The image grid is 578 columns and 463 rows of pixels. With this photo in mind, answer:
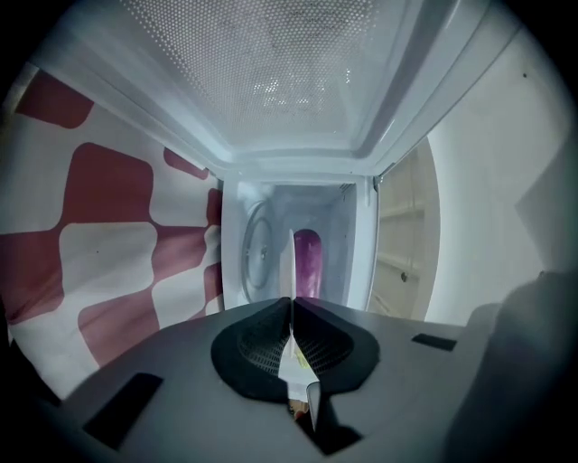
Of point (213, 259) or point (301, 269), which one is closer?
point (301, 269)

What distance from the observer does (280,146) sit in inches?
5.22

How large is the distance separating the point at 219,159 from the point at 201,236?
111 mm

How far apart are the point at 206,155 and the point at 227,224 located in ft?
0.351

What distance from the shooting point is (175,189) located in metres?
0.131

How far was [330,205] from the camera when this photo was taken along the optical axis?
0.409m

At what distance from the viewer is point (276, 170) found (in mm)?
172

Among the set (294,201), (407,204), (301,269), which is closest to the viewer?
(301,269)

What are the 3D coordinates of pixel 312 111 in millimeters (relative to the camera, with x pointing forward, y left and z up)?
(85, -19, 93)

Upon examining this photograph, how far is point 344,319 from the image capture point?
2.58 inches

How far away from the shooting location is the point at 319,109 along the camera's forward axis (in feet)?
0.271

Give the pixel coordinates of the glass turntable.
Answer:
[258, 259]

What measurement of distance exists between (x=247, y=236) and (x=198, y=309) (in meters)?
0.144

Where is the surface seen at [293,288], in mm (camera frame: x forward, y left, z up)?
(108, -4, -47)

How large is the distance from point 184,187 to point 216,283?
0.163 metres

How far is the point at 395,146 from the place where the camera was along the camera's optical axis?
0.308ft

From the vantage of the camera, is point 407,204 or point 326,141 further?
point 407,204

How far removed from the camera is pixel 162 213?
4.58 inches
